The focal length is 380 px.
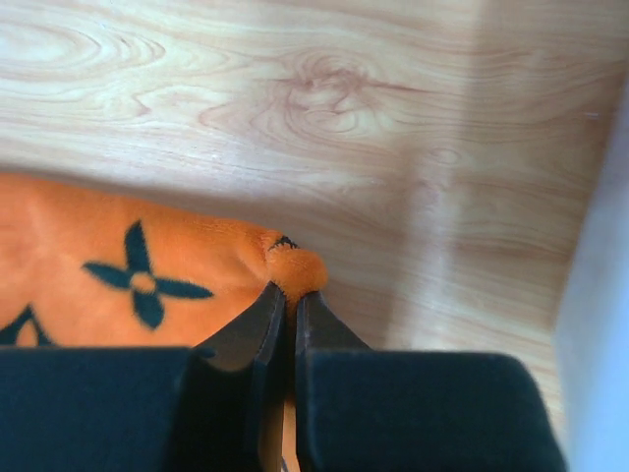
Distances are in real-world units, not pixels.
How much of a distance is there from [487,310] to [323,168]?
0.321 ft

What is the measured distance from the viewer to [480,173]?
0.157m

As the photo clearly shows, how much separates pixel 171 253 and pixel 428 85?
0.134 metres

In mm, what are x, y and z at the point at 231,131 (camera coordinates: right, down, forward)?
(-36, -46, 172)

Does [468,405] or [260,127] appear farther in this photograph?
[260,127]

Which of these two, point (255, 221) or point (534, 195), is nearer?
point (534, 195)

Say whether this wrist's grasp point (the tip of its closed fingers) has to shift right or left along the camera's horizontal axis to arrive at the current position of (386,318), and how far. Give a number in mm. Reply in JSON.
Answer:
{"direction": "right", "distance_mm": 42}

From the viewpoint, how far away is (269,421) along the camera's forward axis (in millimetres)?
72

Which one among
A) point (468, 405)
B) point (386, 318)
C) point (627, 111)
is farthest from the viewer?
point (386, 318)

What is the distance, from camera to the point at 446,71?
148 millimetres

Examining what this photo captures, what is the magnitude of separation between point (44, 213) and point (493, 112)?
0.704 feet

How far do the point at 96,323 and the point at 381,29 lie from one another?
0.644 ft

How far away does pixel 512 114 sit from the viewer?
0.486ft

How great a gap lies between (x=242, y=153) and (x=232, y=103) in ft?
0.072

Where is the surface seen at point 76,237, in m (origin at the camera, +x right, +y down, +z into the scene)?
(-0.118, 0.002, 0.191)

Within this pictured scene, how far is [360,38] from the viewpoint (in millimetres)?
151

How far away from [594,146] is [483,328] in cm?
8.8

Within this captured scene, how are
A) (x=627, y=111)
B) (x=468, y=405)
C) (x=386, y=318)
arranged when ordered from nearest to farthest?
(x=468, y=405) → (x=627, y=111) → (x=386, y=318)

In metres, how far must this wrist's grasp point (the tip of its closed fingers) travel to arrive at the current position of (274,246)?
0.018

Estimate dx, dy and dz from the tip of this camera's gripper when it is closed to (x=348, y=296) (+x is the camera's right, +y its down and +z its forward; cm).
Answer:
(2.4, 1.0, 3.4)

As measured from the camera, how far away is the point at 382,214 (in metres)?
0.169

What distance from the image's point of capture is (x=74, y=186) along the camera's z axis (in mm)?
194

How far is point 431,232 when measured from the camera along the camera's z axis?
0.167 m

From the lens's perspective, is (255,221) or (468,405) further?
(255,221)

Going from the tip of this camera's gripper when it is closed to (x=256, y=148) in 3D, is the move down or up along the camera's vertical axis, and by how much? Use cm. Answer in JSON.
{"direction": "up", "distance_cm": 5.8}

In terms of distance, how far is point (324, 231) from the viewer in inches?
6.94

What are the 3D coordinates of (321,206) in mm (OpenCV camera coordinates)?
(5, -12, 173)
